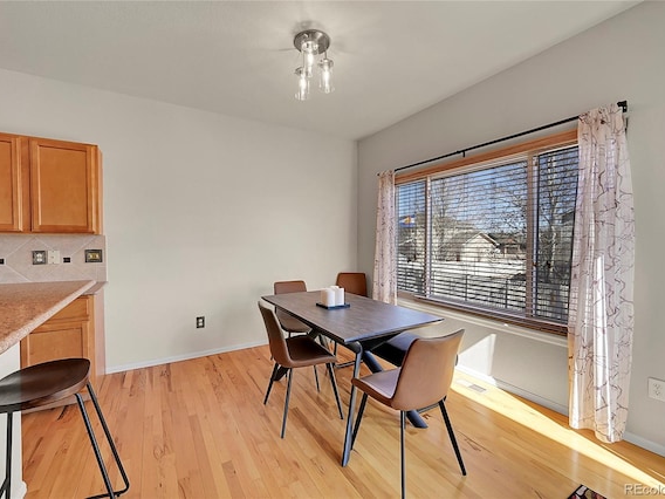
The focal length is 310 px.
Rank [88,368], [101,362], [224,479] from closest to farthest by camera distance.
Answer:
[88,368]
[224,479]
[101,362]

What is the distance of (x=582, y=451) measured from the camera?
187cm

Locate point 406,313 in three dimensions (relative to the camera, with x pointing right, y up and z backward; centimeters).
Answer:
(54, -47, -227)

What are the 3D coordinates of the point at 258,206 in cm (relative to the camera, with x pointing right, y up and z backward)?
(-89, 51, -360)

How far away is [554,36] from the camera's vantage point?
2172 mm

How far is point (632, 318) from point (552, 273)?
0.54m

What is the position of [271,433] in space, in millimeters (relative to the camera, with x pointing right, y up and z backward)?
(-407, -1206, -1996)

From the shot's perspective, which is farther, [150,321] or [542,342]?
[150,321]

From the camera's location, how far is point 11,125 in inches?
97.9

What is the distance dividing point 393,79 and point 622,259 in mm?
2105

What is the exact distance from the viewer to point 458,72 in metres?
2.58

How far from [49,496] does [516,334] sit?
3.10 metres

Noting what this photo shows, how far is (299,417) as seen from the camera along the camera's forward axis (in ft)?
7.20

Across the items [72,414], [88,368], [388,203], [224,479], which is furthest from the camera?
[388,203]

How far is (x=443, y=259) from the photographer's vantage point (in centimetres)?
323

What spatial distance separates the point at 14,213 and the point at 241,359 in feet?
7.39

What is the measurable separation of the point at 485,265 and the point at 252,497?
2.45m

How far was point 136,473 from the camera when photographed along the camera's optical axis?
5.38 feet

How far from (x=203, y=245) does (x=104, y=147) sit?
126 cm

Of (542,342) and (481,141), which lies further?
(481,141)

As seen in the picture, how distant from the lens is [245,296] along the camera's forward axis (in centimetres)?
355

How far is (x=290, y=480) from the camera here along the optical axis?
5.31ft

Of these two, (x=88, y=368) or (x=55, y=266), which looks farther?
(x=55, y=266)
